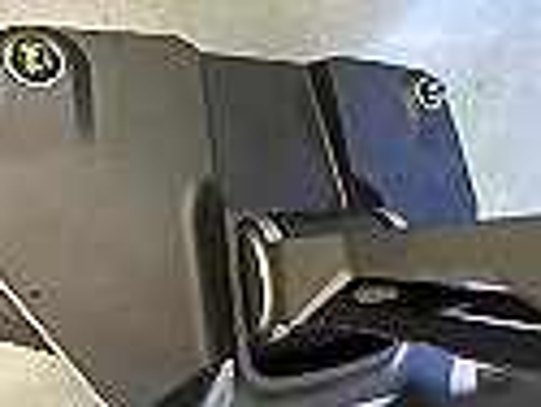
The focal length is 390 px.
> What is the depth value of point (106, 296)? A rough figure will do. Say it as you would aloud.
thirty-eight centimetres
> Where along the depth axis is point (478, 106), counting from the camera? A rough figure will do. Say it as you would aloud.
one hundred eleven centimetres
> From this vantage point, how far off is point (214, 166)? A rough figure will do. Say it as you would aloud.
forty-five centimetres
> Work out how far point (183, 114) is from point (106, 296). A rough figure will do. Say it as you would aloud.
twenty-one centimetres
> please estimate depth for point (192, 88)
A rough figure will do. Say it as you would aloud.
forty-seven centimetres
